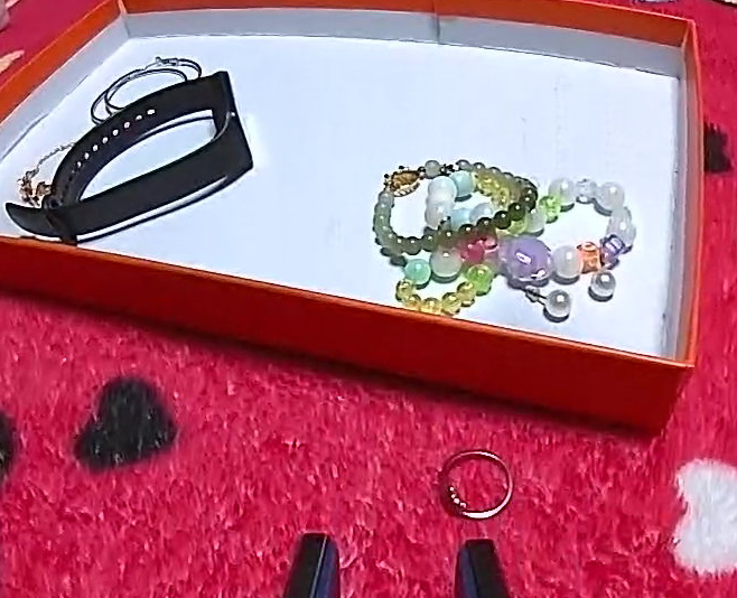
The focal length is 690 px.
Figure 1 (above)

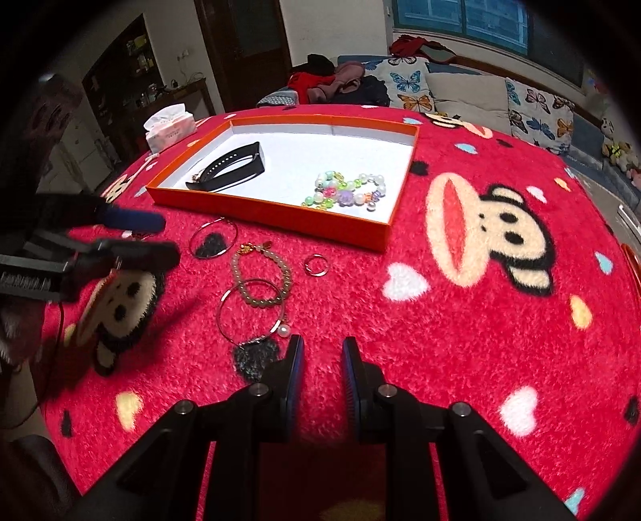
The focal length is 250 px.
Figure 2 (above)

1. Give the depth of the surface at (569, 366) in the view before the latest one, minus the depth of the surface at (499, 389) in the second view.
5.2 centimetres
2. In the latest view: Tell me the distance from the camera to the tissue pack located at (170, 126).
39.6 centimetres
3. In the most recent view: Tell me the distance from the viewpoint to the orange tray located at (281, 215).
18.6 centimetres
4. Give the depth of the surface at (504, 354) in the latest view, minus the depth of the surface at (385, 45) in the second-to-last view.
-19.7 centimetres
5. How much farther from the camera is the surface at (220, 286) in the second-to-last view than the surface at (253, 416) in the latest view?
11.4 centimetres
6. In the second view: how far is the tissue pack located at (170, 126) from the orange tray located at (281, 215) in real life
46.6 centimetres
